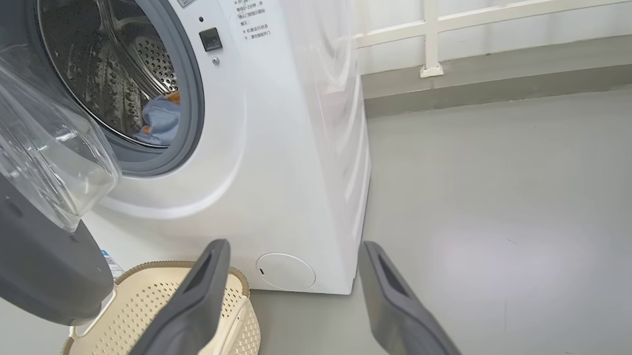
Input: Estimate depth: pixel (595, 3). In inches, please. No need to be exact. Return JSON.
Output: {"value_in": 38}
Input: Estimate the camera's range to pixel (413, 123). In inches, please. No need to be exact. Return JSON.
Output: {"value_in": 41}
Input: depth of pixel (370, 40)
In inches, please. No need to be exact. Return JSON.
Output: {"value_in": 42}
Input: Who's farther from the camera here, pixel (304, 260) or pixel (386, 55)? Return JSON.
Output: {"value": "pixel (386, 55)"}
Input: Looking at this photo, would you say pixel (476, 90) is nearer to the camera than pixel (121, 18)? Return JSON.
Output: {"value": false}
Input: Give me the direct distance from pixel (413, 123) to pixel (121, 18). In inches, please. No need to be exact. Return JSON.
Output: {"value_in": 32}
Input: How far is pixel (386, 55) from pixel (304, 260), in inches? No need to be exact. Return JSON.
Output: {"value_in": 34}
